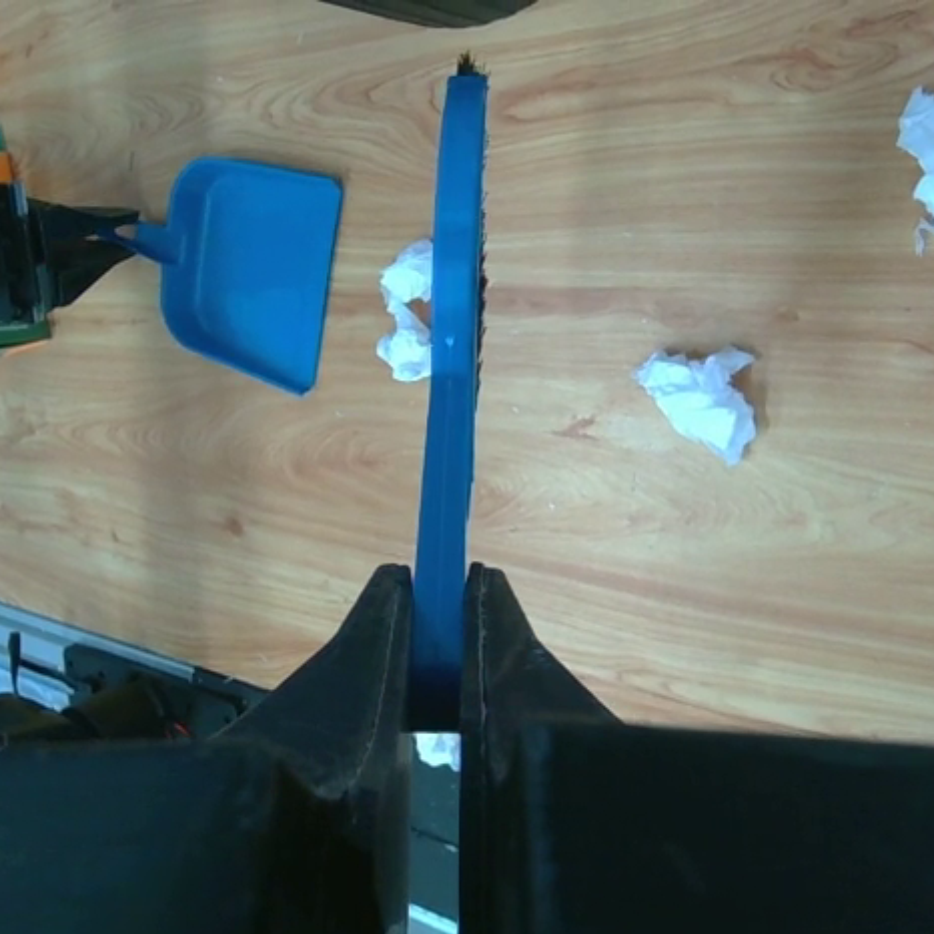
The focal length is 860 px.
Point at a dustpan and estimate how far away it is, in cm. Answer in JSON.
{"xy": [245, 271], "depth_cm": 52.7}
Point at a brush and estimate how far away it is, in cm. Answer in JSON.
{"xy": [455, 361], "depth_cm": 16.4}
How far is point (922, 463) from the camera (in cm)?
35.3
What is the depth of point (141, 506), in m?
0.631
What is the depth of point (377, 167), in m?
0.465
